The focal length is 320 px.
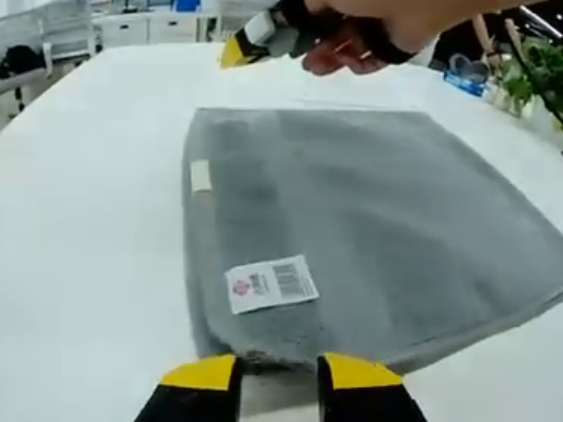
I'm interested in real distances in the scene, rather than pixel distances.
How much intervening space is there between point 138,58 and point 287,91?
449 mm

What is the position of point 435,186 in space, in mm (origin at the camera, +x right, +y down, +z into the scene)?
(165, -27, 317)

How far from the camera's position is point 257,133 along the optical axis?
36.1cm

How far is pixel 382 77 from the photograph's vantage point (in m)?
0.759

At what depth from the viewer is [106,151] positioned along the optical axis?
0.296 metres

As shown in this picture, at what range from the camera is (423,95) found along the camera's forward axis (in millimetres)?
674

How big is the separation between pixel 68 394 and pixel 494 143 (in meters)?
0.656

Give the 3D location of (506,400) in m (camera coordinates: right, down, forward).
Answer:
(0.129, 0.111, 0.127)

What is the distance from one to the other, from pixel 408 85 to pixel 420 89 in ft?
0.118

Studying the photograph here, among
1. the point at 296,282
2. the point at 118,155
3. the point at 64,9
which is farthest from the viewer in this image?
the point at 64,9

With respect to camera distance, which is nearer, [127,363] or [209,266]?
[127,363]

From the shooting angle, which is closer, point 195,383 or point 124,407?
point 195,383

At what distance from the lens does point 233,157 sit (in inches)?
12.18

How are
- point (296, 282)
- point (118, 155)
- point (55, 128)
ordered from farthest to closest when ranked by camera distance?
1. point (55, 128)
2. point (118, 155)
3. point (296, 282)

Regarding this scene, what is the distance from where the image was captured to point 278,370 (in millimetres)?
145

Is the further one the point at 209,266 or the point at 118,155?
the point at 118,155

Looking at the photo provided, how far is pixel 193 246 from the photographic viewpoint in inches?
8.18

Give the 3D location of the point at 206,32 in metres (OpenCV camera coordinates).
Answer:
(-0.629, -1.457, 2.279)

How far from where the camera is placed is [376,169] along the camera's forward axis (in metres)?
0.326

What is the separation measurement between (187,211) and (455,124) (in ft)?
1.718

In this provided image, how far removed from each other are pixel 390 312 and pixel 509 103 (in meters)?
0.920

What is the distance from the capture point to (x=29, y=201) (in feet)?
0.718

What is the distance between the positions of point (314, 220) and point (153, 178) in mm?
144
